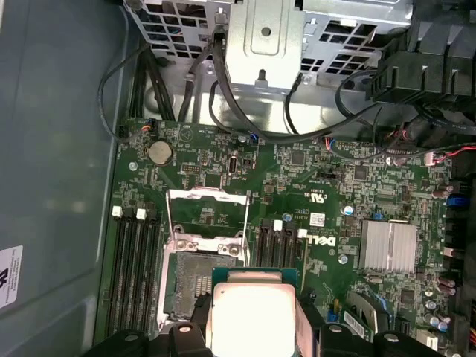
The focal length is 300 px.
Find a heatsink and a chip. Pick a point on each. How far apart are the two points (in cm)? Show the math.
Heatsink: pixel (389, 243), depth ≈ 25.4 cm
Chip: pixel (361, 170), depth ≈ 26.7 cm
Gap in the image plane ≈ 6.7 cm
Depth gap = 26.7 - 25.4 = 1.3 cm
Distance = √(gap in the image plane² + depth gap²) = √(6.7² + 1.3²) = 6.8 cm
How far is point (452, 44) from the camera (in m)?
0.194
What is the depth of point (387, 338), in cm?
10.2
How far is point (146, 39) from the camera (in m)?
0.252
